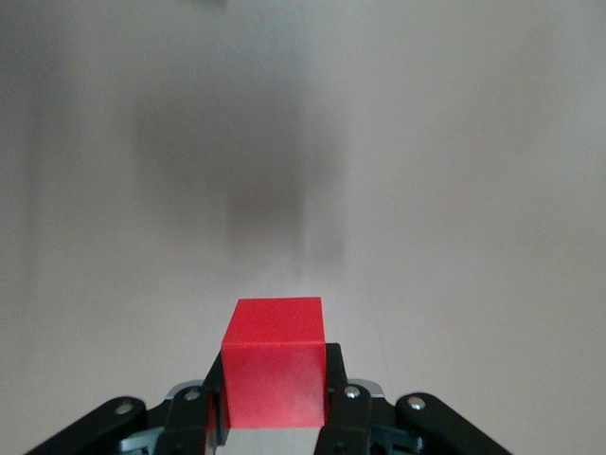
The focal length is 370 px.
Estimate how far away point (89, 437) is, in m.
0.10
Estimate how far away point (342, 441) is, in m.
0.09
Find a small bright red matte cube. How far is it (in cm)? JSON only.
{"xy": [275, 345], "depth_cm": 12.1}
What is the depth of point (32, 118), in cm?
23.5
